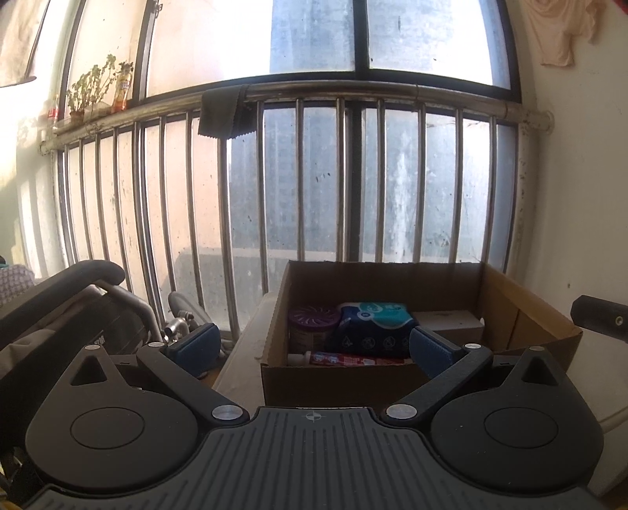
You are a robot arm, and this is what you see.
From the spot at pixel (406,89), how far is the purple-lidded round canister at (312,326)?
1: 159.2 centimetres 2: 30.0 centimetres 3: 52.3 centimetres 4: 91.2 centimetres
4

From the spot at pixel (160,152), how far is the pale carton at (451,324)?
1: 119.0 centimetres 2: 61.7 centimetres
1

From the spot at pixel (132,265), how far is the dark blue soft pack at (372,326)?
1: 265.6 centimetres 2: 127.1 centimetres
2

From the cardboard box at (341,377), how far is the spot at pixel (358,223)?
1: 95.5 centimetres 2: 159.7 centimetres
1

